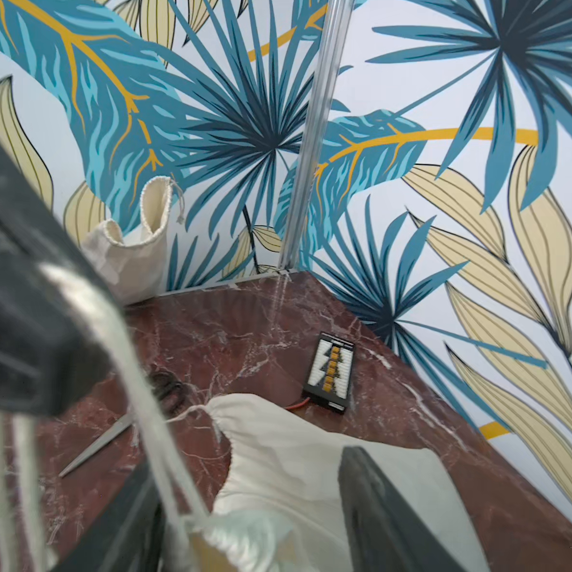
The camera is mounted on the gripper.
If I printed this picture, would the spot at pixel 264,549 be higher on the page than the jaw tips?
no
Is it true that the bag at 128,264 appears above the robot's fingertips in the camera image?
yes
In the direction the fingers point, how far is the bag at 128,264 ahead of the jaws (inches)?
12.4 in
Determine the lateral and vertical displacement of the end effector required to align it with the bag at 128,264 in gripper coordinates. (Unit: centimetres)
left by 16.4 cm, down by 8.4 cm
